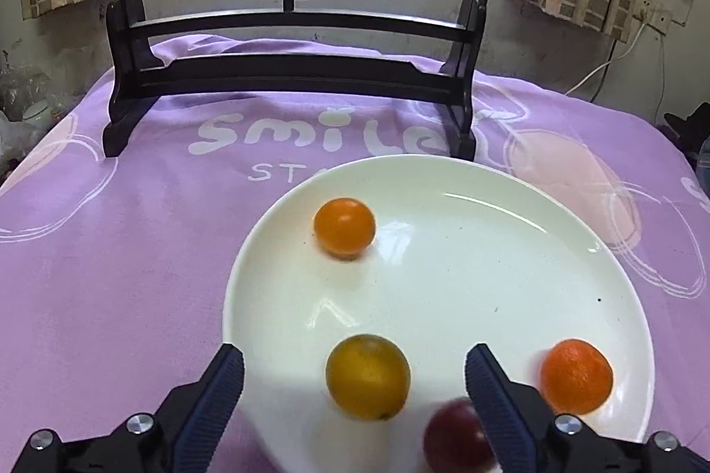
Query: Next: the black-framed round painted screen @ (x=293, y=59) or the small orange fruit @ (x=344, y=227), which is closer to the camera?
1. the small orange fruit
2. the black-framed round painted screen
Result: 1
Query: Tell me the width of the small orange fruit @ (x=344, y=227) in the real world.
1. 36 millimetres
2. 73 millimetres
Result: 1
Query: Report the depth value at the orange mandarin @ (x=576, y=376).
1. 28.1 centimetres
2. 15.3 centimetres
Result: 2
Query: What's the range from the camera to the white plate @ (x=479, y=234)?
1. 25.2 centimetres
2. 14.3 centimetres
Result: 1
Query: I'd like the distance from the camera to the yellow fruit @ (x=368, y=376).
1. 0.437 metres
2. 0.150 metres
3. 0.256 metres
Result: 2
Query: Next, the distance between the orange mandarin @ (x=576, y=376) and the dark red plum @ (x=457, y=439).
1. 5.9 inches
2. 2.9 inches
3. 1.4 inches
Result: 2
